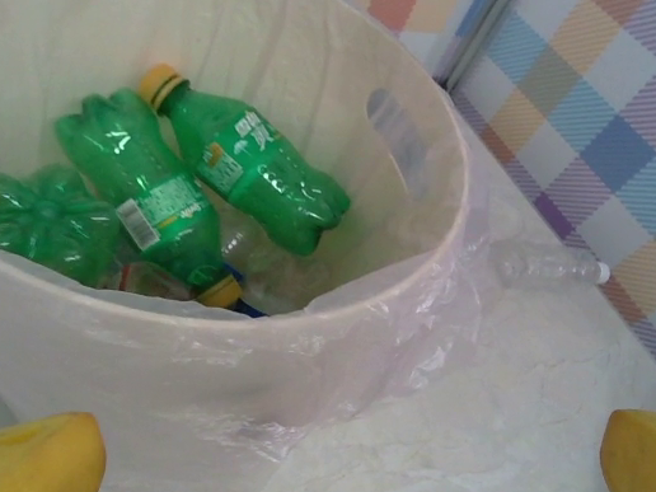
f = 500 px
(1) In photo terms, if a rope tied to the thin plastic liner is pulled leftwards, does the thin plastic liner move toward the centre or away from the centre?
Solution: away from the centre
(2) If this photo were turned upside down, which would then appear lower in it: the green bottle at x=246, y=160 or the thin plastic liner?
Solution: the green bottle
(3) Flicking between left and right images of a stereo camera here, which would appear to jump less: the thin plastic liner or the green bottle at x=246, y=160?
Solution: the green bottle
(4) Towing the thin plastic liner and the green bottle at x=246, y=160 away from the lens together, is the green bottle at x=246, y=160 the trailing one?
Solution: no
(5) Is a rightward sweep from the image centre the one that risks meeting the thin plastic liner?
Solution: no
